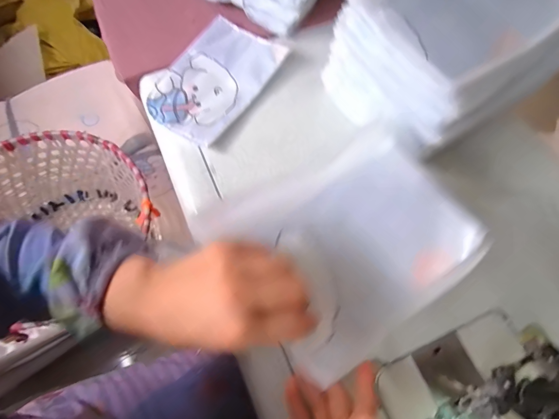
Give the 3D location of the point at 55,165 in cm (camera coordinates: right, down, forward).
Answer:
(-53.8, -10.7, 80.0)

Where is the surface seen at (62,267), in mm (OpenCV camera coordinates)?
(-173, 46, 266)

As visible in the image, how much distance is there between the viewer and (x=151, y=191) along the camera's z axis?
3.055 feet

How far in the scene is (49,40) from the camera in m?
1.286

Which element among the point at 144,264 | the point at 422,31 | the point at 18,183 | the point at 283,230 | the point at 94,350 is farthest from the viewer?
the point at 94,350

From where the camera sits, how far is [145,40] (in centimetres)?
63.1

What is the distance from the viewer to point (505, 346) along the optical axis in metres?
0.372

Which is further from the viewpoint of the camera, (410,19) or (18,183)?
(18,183)

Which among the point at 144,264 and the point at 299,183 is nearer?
the point at 144,264

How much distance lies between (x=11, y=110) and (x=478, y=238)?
118.4 cm

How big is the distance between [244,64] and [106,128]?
0.647 meters

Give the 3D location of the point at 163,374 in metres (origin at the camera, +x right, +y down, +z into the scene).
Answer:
(-0.178, 0.253, 0.511)

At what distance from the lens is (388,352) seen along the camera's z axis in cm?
36.6

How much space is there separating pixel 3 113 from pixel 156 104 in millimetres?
807

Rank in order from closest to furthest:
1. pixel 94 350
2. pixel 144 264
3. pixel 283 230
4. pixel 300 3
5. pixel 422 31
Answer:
pixel 144 264 → pixel 283 230 → pixel 422 31 → pixel 300 3 → pixel 94 350

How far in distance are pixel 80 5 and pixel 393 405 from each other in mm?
1644

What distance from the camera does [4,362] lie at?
29.18 inches

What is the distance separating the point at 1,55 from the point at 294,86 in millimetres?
1375

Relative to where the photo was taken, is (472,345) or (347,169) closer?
(347,169)

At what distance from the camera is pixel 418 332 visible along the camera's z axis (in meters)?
0.377

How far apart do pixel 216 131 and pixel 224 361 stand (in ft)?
1.149

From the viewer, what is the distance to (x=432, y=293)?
0.309 metres

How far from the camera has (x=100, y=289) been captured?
26.1 cm
